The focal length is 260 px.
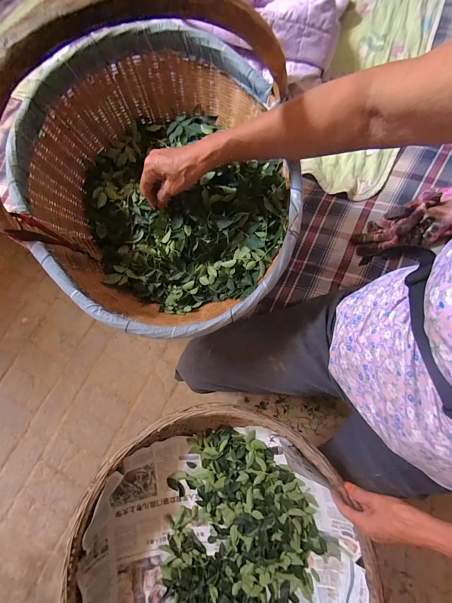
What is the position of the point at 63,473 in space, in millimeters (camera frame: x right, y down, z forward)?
(-662, 705, 1017)

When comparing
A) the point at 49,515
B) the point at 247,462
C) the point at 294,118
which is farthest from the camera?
the point at 49,515

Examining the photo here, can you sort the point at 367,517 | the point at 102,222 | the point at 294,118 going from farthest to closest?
1. the point at 102,222
2. the point at 367,517
3. the point at 294,118

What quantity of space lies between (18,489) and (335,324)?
136.4cm

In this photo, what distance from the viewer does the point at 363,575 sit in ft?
1.510

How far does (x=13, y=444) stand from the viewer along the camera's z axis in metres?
1.056

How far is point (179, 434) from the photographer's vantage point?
2.063 feet

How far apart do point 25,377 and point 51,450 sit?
1.123 feet

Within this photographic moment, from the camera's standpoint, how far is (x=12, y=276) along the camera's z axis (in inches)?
49.79

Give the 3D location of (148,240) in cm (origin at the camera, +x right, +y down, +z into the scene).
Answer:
(-15.2, -11.5, 51.6)

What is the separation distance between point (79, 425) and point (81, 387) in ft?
0.519

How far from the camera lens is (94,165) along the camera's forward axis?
0.534m

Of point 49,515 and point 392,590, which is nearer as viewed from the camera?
point 392,590

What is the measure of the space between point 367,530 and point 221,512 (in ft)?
1.178

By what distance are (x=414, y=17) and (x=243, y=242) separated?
82.8 centimetres

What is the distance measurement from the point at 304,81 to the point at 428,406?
709 millimetres

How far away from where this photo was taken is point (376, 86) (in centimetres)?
29.1

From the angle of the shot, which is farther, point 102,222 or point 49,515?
point 49,515

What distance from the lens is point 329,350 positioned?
0.417 meters

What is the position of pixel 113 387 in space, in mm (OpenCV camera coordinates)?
(-488, 379, 1104)

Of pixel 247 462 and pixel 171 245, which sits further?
pixel 247 462

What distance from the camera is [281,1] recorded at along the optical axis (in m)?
0.615

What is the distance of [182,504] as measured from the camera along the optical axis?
1.986ft
